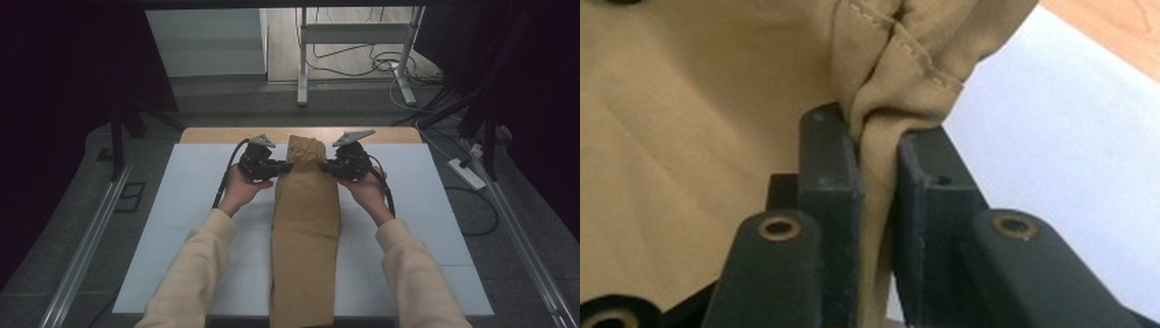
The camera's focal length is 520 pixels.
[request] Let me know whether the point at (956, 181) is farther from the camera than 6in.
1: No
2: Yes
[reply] 1
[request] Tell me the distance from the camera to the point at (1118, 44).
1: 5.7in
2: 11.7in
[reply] 2
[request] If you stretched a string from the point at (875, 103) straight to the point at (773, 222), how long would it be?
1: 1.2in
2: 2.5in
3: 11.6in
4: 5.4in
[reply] 1
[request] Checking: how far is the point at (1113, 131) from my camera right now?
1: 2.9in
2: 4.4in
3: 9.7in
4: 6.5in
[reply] 3
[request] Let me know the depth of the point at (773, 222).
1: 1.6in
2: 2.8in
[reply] 2
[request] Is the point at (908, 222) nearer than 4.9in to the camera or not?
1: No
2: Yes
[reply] 2
